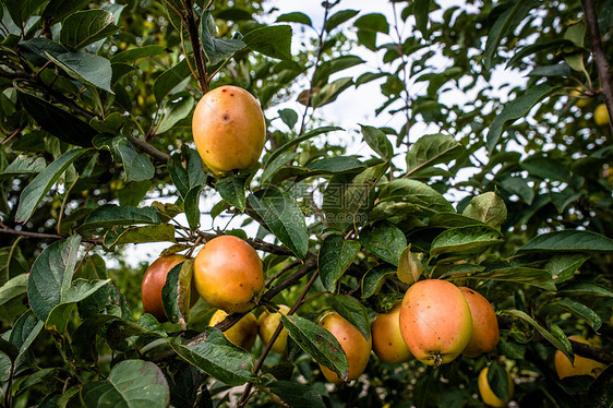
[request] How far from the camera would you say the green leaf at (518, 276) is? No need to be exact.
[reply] Depth: 17 inches.
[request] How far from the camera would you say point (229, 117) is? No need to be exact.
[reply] Depth: 16 inches.
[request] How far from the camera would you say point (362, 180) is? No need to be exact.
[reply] Depth: 18 inches.
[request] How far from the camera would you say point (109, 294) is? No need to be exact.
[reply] Depth: 16 inches.
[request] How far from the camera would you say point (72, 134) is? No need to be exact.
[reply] Depth: 17 inches.
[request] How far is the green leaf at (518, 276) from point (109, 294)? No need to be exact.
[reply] Close to 13 inches.
